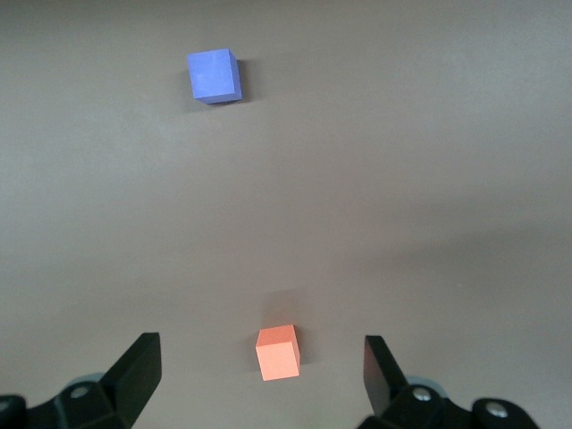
**Question:** the cube @ column 277, row 344 less than 0.29 metres from the end effector fingertips
Write 1 for yes and 0 for no.
**Answer:** 0

**Question:** what sideways move puts the gripper in line with the blue block @ column 213, row 69? Report lengths in metres.
**Answer:** 0.090 metres to the left.

**Question:** What's the z-distance of the blue block @ column 213, row 69 from the camera? Report lengths in metres.
**Answer:** 0.479 metres.

